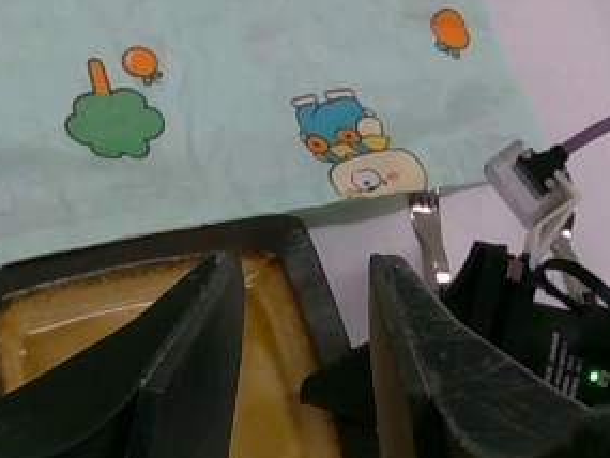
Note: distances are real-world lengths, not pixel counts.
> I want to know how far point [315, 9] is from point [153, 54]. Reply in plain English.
Approximately 13.1 cm.
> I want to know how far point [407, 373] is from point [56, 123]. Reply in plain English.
Approximately 36.8 cm.
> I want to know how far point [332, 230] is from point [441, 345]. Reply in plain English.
Approximately 40.2 cm.
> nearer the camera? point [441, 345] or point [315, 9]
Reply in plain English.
It looks like point [441, 345] is nearer.
